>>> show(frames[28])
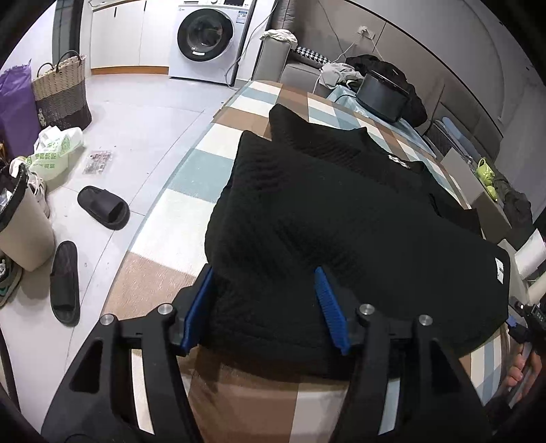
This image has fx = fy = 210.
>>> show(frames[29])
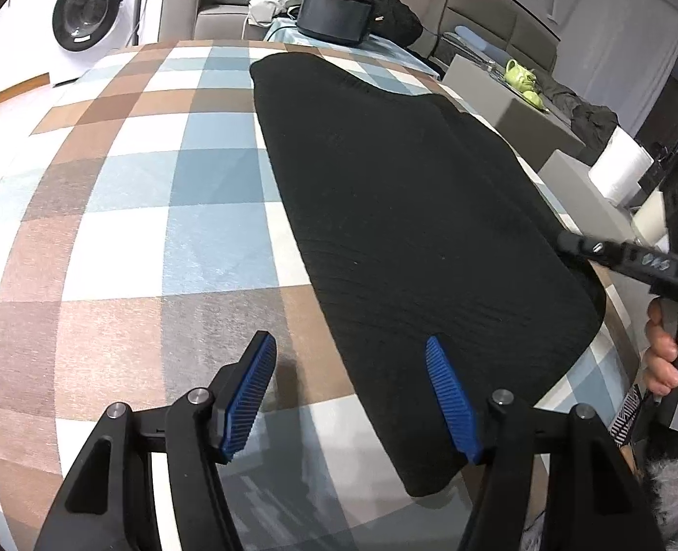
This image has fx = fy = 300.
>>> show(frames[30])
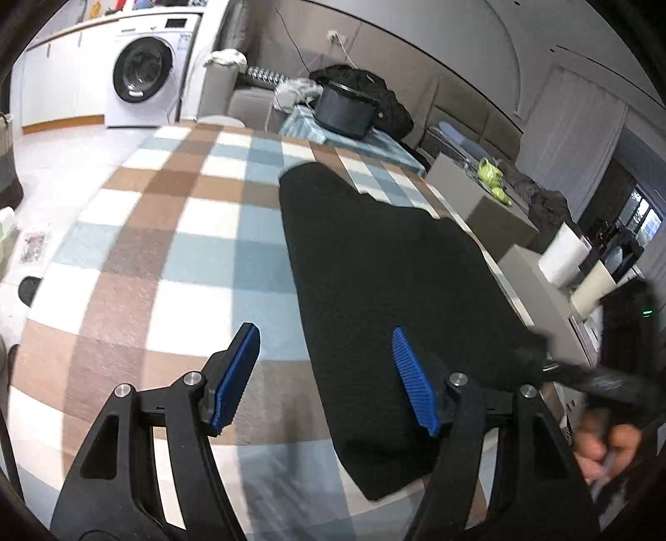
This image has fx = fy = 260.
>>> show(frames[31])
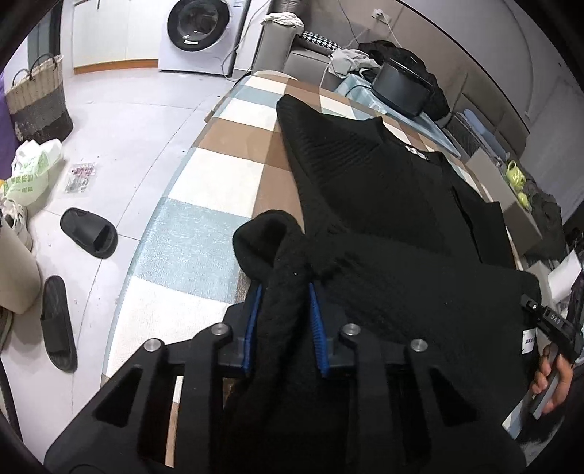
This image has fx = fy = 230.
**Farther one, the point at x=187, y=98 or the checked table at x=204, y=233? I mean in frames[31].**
The point at x=187, y=98.

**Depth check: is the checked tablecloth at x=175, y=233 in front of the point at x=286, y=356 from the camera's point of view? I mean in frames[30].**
No.

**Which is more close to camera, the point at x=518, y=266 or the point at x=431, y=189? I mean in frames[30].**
The point at x=518, y=266.

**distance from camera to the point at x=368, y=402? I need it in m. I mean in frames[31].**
0.045 metres.

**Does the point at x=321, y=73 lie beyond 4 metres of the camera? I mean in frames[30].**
No.

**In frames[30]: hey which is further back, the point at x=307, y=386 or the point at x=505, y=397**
The point at x=307, y=386.

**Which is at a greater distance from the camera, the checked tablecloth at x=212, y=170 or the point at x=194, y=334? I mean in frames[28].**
The checked tablecloth at x=212, y=170.

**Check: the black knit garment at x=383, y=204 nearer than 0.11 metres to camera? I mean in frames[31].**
No.

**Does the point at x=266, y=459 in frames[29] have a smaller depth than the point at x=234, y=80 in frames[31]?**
Yes.

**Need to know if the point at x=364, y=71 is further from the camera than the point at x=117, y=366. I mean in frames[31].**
Yes.

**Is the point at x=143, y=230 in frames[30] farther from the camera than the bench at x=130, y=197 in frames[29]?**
Yes.

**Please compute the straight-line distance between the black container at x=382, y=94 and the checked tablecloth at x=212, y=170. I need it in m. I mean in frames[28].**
1.190 metres.

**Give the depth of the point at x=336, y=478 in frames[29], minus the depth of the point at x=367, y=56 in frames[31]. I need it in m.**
-1.072 metres.

